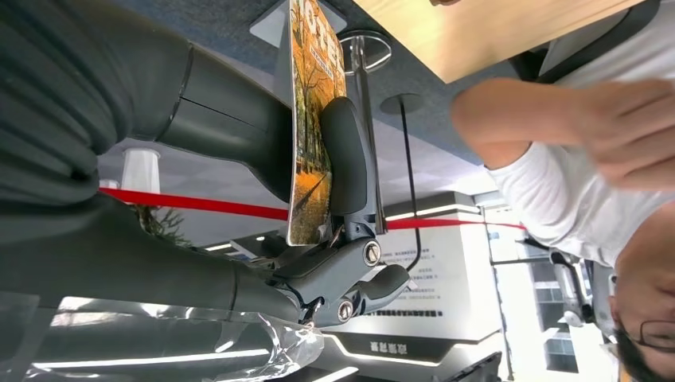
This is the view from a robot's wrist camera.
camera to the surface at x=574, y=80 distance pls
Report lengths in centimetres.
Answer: The depth is 69.3 centimetres.
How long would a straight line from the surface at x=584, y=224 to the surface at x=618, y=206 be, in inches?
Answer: Somewhere around 2.4 inches.
